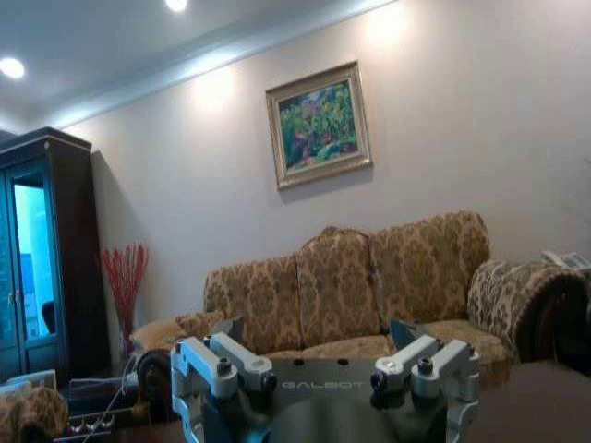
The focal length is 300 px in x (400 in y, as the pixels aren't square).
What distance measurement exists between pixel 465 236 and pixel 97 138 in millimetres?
3267

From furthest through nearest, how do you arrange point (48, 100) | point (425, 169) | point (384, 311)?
point (48, 100)
point (425, 169)
point (384, 311)

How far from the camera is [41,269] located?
2458 mm

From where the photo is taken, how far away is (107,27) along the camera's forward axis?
93.44 inches

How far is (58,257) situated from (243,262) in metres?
1.475

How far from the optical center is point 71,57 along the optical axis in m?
2.564

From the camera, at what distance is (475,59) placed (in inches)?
87.45

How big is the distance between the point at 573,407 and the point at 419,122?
1.847 metres

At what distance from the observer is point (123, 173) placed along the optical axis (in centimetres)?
282.7

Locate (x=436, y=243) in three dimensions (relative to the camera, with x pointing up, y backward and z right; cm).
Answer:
(-7.6, -193.9, 90.0)

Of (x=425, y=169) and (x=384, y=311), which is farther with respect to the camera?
(x=425, y=169)

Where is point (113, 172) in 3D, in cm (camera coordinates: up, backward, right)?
(39.7, -285.3, -175.9)

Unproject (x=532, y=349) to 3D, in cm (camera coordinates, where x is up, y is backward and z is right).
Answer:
(-39.6, -128.7, 101.8)

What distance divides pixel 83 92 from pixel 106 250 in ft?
4.233

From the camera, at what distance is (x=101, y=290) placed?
274.5cm

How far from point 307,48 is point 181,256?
1.724m

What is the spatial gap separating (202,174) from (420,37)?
1972mm

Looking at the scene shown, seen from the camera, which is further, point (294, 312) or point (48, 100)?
point (48, 100)

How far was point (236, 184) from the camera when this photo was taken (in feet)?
8.454

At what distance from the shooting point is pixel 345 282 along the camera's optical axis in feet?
6.722

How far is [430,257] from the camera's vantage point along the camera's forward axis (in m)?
1.925

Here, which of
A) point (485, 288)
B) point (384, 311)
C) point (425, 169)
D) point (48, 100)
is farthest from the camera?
point (48, 100)

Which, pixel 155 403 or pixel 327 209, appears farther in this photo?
pixel 327 209
